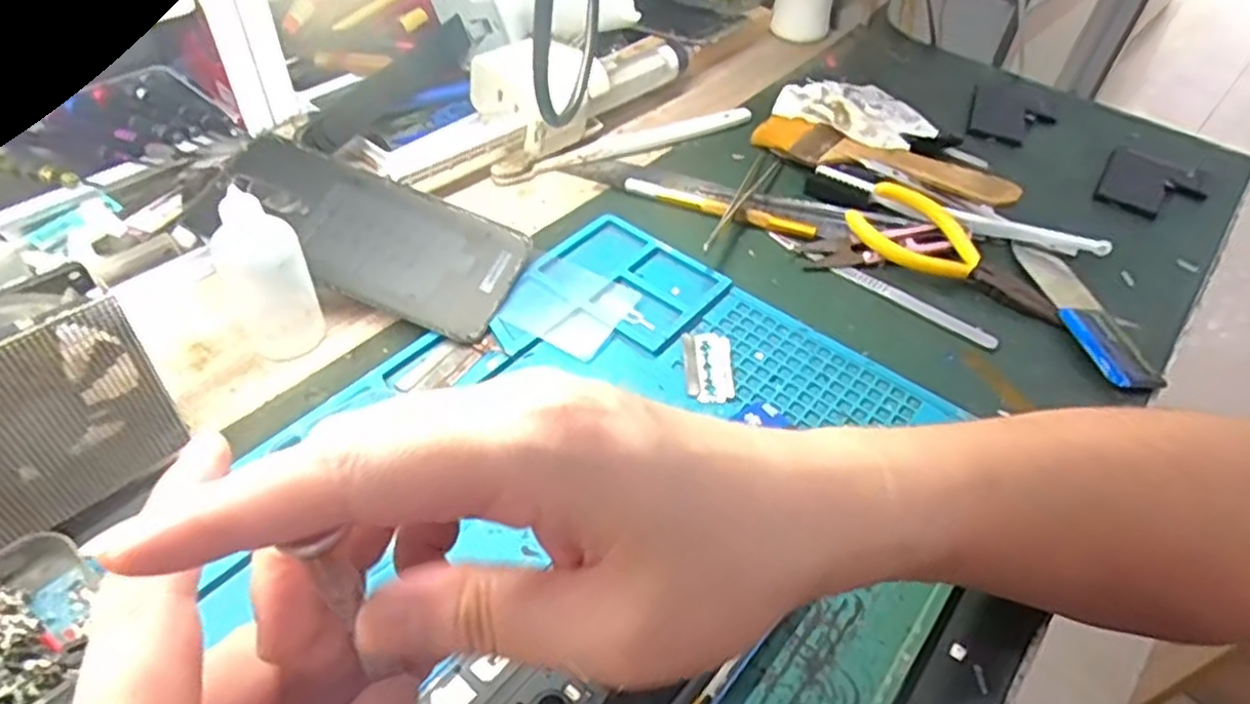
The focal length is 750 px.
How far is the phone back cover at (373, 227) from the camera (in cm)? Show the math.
Edge pixels: (215, 149), (521, 274)
Real size across the line of sight ≈ 16.9 cm
Size in pixels = sqrt((521 - 215)^2 + (274 - 149)^2) = 331 px
Distance = focal length * real size / size in pixels = 750 * 16.9 / 331 = 38.3 cm
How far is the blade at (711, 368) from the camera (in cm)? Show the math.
Edge pixels: (708, 332), (708, 403)
Real size across the line of sight ≈ 3.4 cm
Size in pixels = 403 - 332 = 71 px
Distance = focal length * real size / size in pixels = 750 * 3.4 / 71 = 35.9 cm
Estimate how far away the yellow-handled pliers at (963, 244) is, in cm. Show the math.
Edge pixels: (845, 217), (1055, 307)
Real size across the line of sight ≈ 12.8 cm
Size in pixels = sqrt((1055 - 845)^2 + (307 - 217)^2) = 228 px
Distance = focal length * real size / size in pixels = 750 * 12.8 / 228 = 42.1 cm
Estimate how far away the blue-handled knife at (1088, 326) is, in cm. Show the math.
Edge pixels: (1025, 244), (1144, 392)
Real size across the line of sight ≈ 10.2 cm
Size in pixels = sqrt((1144 - 1025)^2 + (392 - 244)^2) = 190 px
Distance = focal length * real size / size in pixels = 750 * 10.2 / 190 = 40.3 cm
